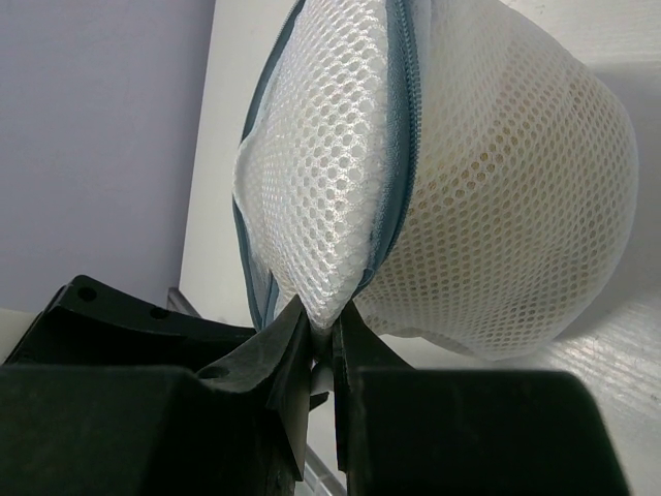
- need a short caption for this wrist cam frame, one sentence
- A black gripper pinches a white mesh item with blue-grey trim above a pale surface.
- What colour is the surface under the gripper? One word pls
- White
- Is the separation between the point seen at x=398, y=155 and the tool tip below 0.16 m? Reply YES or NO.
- YES.
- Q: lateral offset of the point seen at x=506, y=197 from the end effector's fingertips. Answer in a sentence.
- Compared with the fingertips, the point seen at x=506, y=197 sits off to the side by 0.057 m to the right.
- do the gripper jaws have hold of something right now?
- Yes, they're pinching some fabric.
